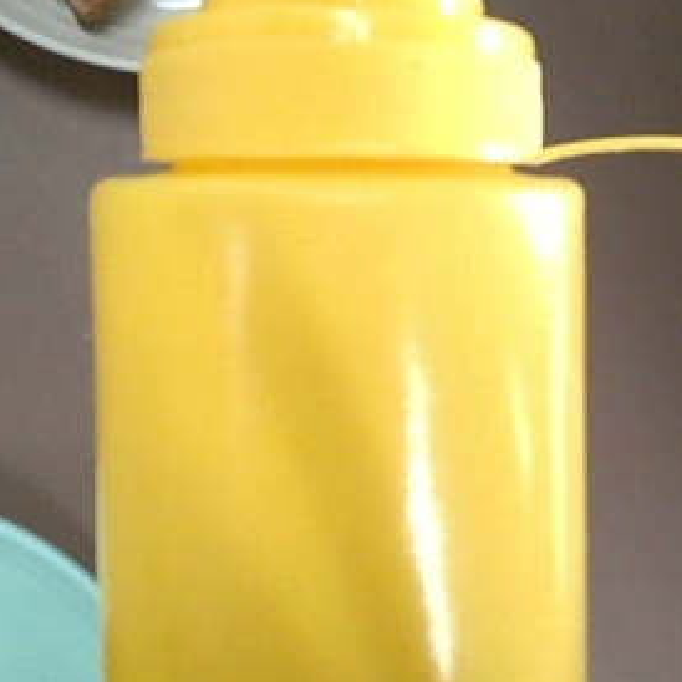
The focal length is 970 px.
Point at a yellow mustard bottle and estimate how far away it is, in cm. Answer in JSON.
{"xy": [339, 299], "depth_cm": 8.0}
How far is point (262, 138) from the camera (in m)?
0.08
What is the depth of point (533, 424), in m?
0.09
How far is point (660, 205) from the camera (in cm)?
35.3
